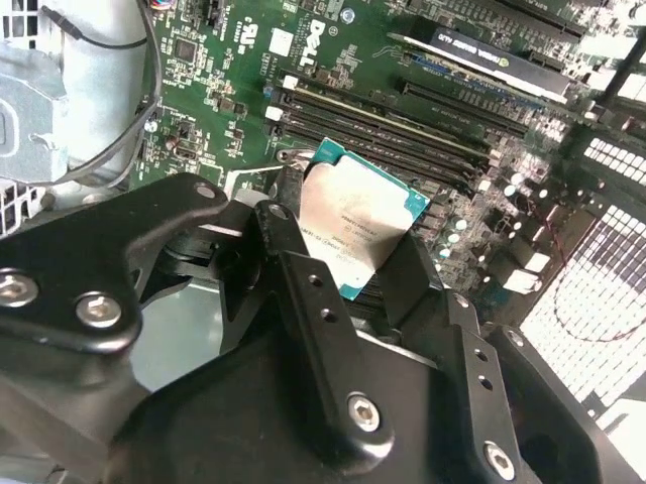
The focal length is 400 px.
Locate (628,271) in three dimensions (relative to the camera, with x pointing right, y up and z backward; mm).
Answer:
(184, -19, -237)

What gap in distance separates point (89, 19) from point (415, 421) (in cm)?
28.3

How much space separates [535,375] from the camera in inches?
3.89

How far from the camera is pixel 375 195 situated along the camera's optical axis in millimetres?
140

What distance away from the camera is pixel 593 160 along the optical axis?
0.260m

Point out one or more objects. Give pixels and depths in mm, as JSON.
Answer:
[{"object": "cpu", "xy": [353, 216], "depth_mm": 143}]

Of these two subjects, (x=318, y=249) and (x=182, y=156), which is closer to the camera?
(x=318, y=249)

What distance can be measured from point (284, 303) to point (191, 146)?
208mm

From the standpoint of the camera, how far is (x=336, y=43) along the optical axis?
240mm

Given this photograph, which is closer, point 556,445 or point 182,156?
point 556,445

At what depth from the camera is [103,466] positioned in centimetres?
5.4

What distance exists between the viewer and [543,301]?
0.295m

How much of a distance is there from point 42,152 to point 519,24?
27.0 centimetres

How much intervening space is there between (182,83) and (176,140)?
0.117ft

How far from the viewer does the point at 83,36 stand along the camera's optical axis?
237 mm

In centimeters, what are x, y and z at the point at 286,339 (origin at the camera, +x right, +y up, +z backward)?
(-0.7, -1.9, -7.7)

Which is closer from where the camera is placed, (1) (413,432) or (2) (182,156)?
(1) (413,432)

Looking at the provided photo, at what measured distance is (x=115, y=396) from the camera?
2.34 inches
